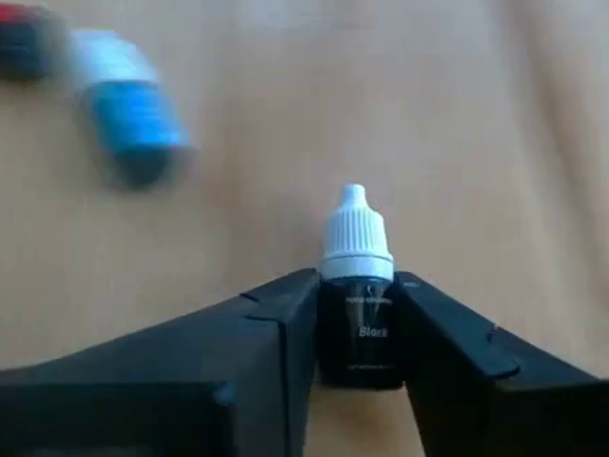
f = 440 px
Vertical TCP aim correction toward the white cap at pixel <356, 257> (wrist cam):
Up.
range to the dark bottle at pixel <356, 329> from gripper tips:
2 centimeters.
